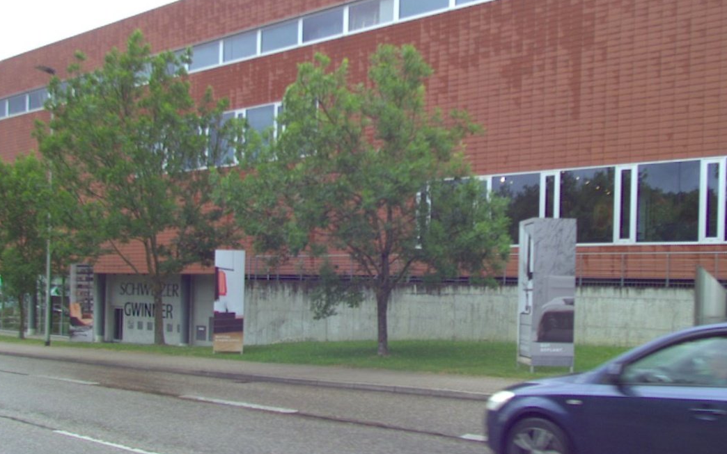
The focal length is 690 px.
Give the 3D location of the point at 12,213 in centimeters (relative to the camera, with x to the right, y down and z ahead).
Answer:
(-1592, -60, 3114)

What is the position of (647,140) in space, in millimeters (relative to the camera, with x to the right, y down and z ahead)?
(8959, -2606, 22647)

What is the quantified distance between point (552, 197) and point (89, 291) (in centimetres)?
1774

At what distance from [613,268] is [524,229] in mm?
9096

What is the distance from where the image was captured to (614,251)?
21.3m

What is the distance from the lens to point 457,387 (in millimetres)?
12235

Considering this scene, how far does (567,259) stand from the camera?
47.5 ft

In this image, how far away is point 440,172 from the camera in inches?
639

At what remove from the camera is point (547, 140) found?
24449 millimetres

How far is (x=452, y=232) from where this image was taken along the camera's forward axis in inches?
659

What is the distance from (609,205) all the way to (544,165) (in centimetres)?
558

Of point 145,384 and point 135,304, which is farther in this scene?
point 135,304

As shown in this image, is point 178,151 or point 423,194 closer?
point 423,194

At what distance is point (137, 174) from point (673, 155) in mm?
17746

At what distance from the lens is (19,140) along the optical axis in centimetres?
4418

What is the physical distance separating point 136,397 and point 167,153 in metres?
11.8

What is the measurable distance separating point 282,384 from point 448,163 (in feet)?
19.9

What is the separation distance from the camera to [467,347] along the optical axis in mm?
20158

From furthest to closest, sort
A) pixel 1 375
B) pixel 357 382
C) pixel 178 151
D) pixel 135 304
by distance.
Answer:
pixel 135 304, pixel 178 151, pixel 1 375, pixel 357 382

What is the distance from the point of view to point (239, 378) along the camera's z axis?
1543 centimetres

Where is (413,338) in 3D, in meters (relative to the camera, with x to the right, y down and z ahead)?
(1.79, 3.88, 24.68)

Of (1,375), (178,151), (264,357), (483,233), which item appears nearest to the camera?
(483,233)

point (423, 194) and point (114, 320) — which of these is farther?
point (114, 320)
